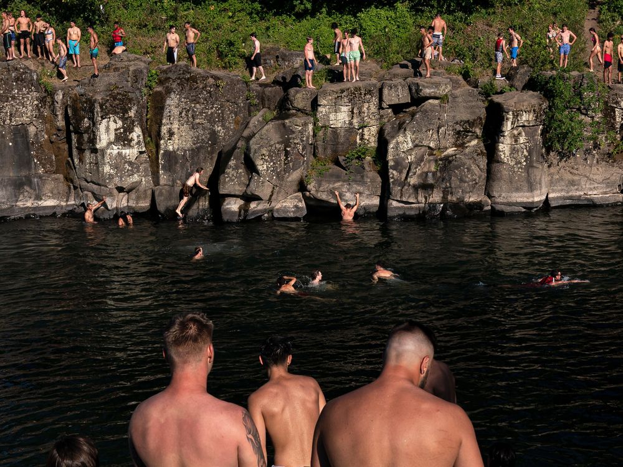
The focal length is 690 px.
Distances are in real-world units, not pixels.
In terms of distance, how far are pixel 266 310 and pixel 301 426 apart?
9.32m

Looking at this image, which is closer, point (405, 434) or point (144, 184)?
point (405, 434)

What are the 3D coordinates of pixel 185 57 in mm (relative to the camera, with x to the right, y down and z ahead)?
(-5618, -7837, 30547)

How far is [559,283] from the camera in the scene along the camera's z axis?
16.7m

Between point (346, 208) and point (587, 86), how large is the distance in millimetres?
10334

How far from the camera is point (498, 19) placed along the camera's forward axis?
33.7m

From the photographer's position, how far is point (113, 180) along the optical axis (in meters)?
26.7

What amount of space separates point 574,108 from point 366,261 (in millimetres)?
12092

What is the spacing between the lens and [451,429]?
3.85 metres

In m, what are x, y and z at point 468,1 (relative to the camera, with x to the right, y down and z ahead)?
(7.95, -11.72, 34.66)

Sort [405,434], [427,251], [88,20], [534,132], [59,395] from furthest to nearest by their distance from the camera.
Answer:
[88,20], [534,132], [427,251], [59,395], [405,434]

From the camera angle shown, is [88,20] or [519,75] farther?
[88,20]

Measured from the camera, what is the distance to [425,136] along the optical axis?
2561 centimetres

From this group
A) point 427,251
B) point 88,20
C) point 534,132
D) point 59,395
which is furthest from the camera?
point 88,20

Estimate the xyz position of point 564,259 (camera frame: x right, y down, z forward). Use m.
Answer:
(7.04, 0.72, 19.08)

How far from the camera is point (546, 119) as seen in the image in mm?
25781

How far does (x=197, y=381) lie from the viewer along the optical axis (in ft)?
15.0

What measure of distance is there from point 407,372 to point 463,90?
24.1 m

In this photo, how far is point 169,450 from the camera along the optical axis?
4477 millimetres

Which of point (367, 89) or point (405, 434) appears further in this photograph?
point (367, 89)

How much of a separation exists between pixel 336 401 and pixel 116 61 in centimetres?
2703

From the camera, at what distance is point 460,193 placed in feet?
83.1

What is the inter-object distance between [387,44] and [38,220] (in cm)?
1692
